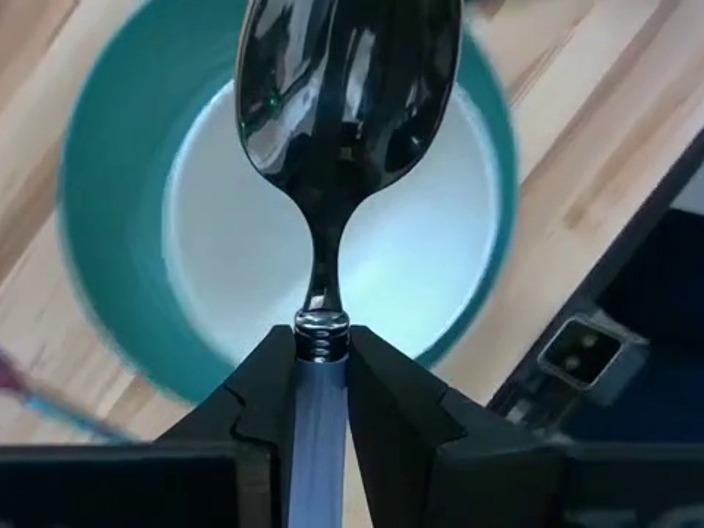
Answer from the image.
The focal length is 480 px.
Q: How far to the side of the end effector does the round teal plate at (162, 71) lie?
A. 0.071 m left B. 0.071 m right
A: A. 0.071 m left
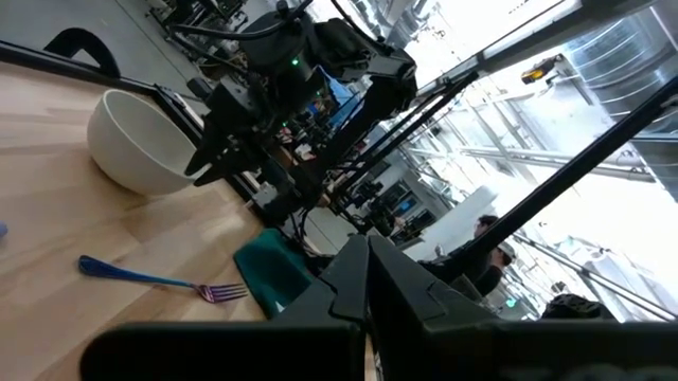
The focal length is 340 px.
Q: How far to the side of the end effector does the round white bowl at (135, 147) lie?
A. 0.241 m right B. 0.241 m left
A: B. 0.241 m left
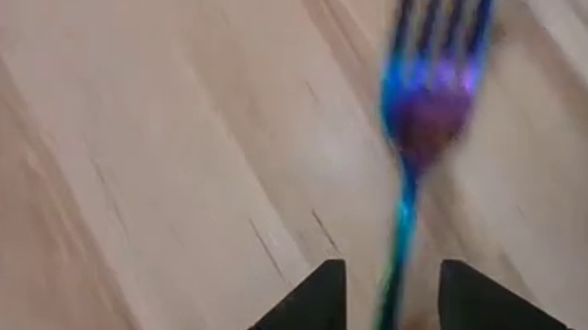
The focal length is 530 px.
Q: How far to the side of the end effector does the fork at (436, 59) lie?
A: 0.012 m right
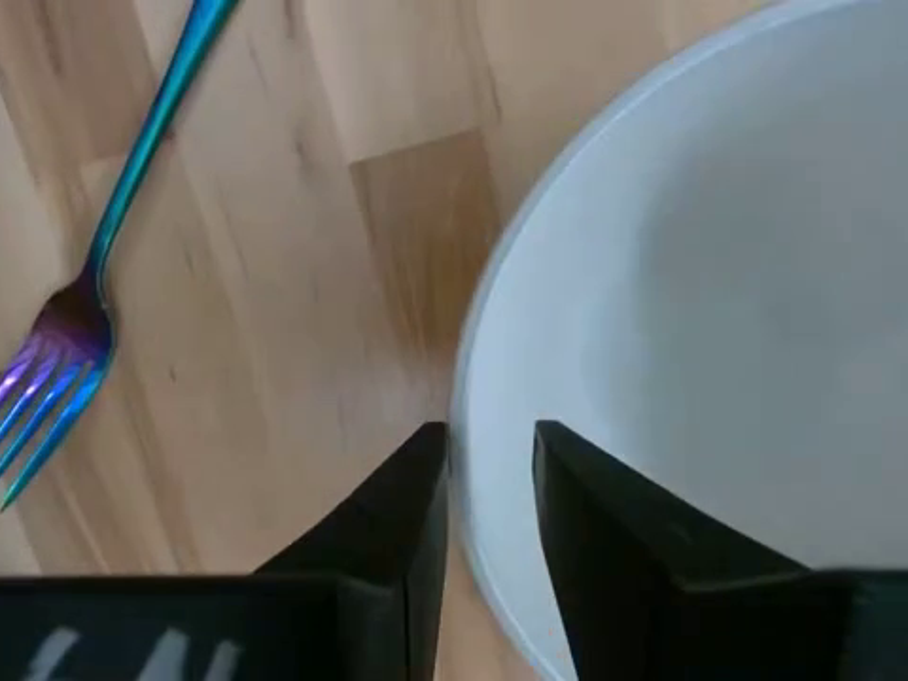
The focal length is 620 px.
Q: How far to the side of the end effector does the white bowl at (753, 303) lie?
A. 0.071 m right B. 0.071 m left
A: A. 0.071 m right
